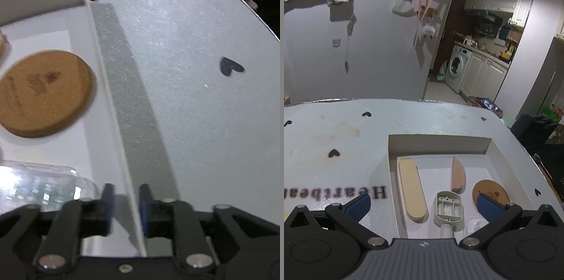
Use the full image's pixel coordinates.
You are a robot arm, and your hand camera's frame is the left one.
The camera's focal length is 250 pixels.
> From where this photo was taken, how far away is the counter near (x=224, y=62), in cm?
23.7
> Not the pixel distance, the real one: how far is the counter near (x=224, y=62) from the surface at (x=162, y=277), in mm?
230
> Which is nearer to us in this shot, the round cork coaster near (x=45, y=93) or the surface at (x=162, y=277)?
surface at (x=162, y=277)
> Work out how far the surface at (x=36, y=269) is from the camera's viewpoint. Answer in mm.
51
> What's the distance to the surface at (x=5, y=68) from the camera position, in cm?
23.8
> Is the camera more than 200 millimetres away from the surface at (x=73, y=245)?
no
